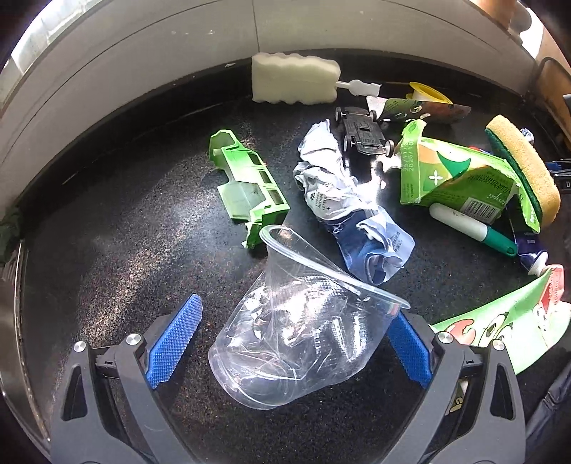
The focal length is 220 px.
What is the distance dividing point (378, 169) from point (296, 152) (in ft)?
0.204

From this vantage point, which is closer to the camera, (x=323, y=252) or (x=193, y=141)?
(x=323, y=252)

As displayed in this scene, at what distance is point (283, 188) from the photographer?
0.143 metres

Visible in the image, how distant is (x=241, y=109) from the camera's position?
0.184 m

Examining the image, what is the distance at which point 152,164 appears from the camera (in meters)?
0.165

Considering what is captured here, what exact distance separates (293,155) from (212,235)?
80 millimetres

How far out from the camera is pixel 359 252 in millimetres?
101

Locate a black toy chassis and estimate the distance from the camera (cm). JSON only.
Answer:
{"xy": [363, 131], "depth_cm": 14.5}

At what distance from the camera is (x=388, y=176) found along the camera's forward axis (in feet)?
0.469

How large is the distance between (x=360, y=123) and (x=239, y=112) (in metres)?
0.111

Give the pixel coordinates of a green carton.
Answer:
(453, 182)

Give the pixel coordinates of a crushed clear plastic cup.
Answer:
(299, 332)

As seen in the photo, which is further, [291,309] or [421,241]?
[421,241]

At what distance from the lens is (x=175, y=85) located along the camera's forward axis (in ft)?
0.514

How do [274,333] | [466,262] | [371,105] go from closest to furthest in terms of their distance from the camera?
[274,333]
[466,262]
[371,105]

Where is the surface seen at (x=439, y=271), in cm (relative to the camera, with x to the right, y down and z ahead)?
(9.7, 2.6, 11.3)

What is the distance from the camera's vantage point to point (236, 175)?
11.7 centimetres

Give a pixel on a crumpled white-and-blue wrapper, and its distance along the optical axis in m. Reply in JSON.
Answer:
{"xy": [350, 213], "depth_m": 0.100}

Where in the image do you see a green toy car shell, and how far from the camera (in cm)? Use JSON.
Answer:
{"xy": [246, 182], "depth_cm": 11.5}

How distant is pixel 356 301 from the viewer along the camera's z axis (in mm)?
88

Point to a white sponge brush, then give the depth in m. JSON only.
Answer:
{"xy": [296, 80], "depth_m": 0.151}

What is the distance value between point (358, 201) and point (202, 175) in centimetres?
11.5

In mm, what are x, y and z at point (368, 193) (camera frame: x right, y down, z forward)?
(55, -25, 138)
